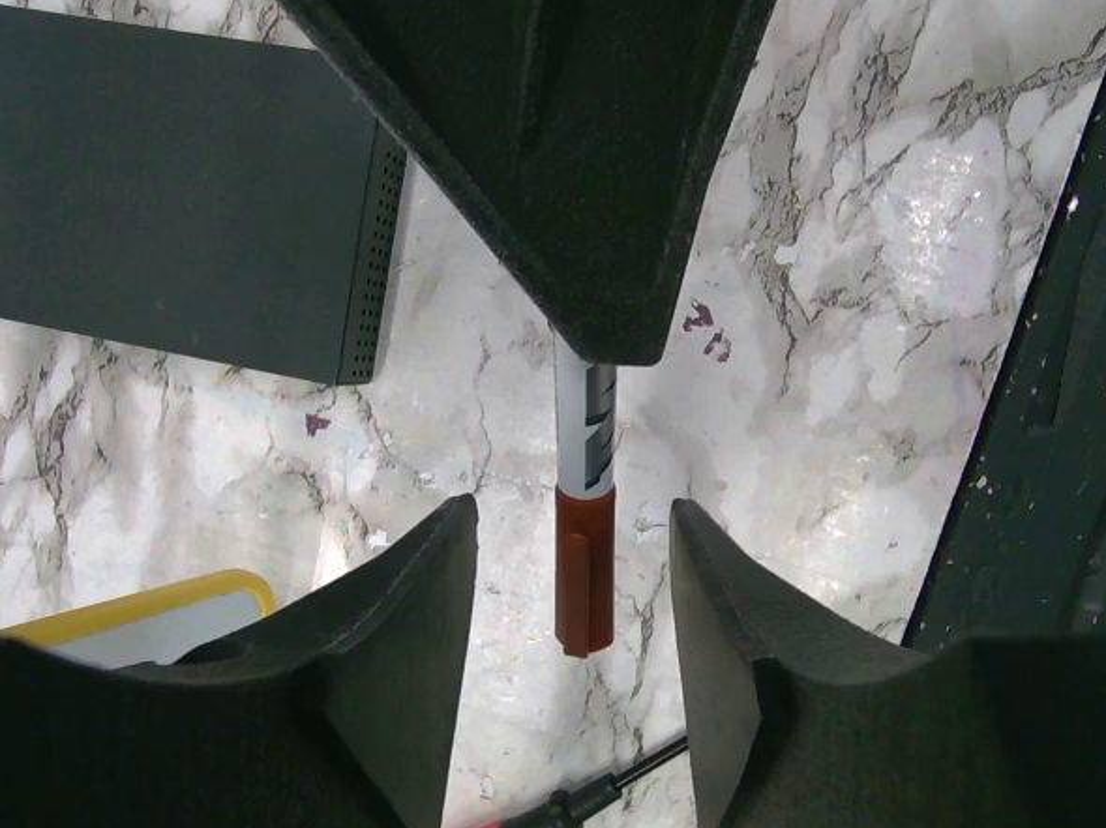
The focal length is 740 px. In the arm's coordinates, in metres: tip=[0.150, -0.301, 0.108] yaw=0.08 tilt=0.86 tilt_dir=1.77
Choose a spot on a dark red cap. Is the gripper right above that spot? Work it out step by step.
Dark red cap: pixel (585, 564)
Going straight down, the gripper lands at: (572, 516)
Offset right in the image ~ 0.006 m
Offset up in the image ~ -0.006 m
Image right, in the arm's axes = (cos(yaw), sin(yaw)) = (cos(0.08), sin(0.08)) = (0.997, 0.080)
Image up, in the arm's axes = (-sin(yaw), cos(yaw)) = (-0.080, 0.997)
Move = offset right * image right + offset up * image up = 0.006 * (0.997, 0.080) + (-0.006) * (-0.080, 0.997) = (0.006, -0.006) m
Goal = tip + move = (0.150, -0.301) + (0.006, -0.006) = (0.156, -0.307) m
Length of the move = sqrt(0.006**2 + (-0.006)**2) = 0.008 m
Lined up (within 0.02 m)? 0.008 < 0.02, so yes
